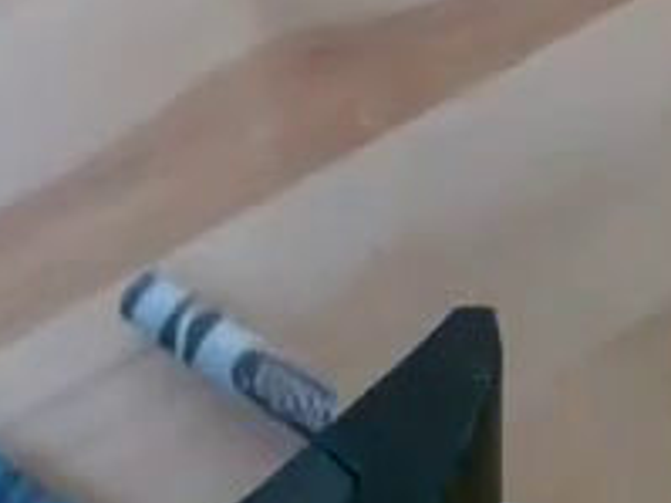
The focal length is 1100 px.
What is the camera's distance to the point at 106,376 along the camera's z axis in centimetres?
17.2

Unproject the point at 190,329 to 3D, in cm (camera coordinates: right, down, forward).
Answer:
(-2.1, 1.1, 16.8)

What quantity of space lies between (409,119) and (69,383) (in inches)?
2.54

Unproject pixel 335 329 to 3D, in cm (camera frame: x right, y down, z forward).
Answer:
(0.1, 1.1, 16.7)

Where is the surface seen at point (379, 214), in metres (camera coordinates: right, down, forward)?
(0.007, -0.006, 0.168)

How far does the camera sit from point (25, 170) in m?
0.180

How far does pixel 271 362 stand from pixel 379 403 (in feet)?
0.277

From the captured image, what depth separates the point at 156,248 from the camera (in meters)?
0.174

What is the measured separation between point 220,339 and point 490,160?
0.158 ft

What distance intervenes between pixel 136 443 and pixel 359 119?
5.8 cm

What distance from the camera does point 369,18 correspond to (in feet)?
0.565

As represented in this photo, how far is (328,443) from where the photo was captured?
0.076 m

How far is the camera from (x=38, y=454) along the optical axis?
0.566ft

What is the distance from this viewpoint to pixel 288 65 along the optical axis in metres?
0.174

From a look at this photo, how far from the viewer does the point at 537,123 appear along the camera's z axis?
16.5cm

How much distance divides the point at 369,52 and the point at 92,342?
0.061m

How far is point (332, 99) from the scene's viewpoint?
17.2 centimetres
